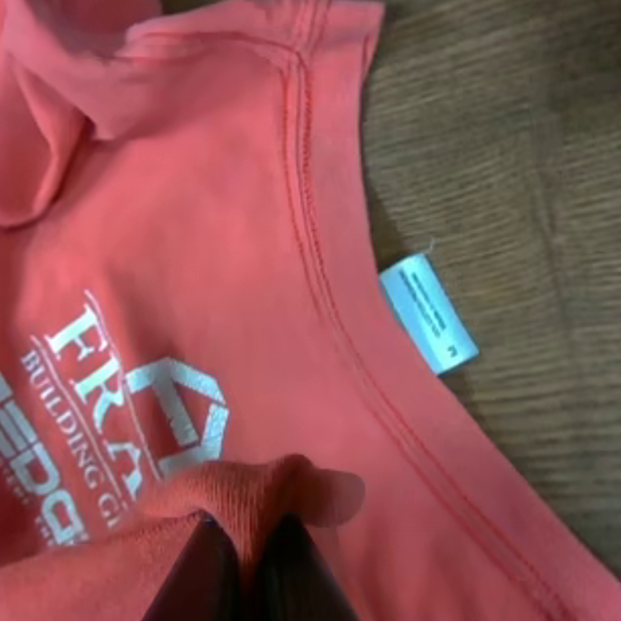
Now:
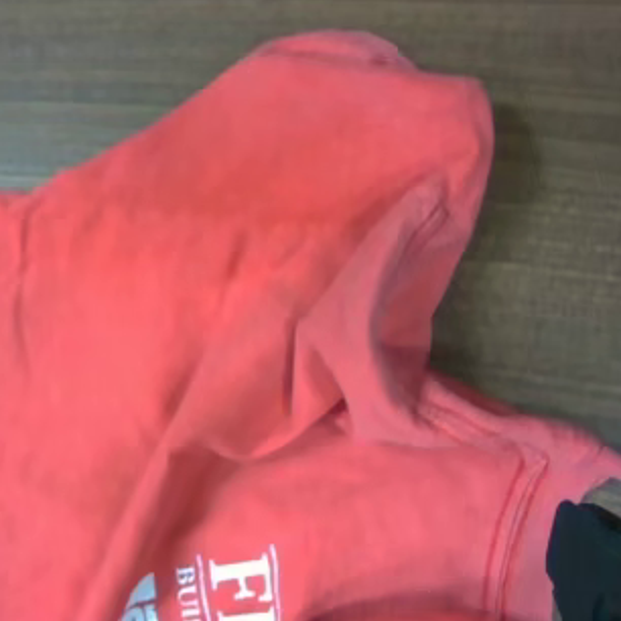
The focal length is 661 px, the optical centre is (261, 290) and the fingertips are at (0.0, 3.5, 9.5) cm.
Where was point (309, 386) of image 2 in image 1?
[41, 105]
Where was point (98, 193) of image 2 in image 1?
out of view
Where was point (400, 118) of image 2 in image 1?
out of view
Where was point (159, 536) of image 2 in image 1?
out of view
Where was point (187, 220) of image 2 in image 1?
out of view
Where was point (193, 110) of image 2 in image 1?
out of view
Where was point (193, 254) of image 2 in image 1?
out of view
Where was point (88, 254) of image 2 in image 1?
out of view
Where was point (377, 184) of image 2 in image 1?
out of view
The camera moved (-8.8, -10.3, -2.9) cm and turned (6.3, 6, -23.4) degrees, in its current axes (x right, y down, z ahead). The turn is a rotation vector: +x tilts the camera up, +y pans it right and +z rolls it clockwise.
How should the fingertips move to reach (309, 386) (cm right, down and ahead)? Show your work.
Same point in image 1: (41, 105)
Lens distortion: small
With the camera's turn undone = (41, 105) rotated by (-6.3, -6, 23.4) degrees = (50, 89)
Parallax in y = 89 - 386 = -297 px
Pixels from centre = 89 - 290 = -201 px
Depth = (focal length · move down - pixels from centre · move ahead) / parallax = (661 · (-10.3) - (-201) · (-2.9)) / (-297) = (-6808.3 - 582.9) / (-297) = -7391.2 / (-297) = 24.9 cm
Right of the camera = (x - centre x) · depth / focal length = (309 - 261) · 24.9 / 661 = 1.8 cm
Down from the camera = (y - centre y) · depth / focal length = (386 - 290) · 24.9 / 661 = 3.6 cm
Offset = (right, down, depth) - fingertips = (1.8, 3.6, 24.9) - (0.0, 3.5, 9.5) = (1.8, 0.1, 15.4) cm
Between the fingers? no
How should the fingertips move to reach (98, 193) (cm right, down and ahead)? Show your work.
Same point in image 1: out of view, so can't triangulate
Depth by eye ≈ 30.6 cm
Right of the camera = (x - centre x) · depth / focal length = (98 - 261) · 30.6 / 661 = -7.5 cm
Down from the camera = (y - centre y) · depth / focal length = (193 - 290) · 30.6 / 661 = -4.5 cm
Offset = (right, down, depth) - fingertips = (-7.5, -4.5, 30.6) - (0.0, 3.5, 9.5) = (-7.5, -8.0, 21.1) cm
Between the fingers? no
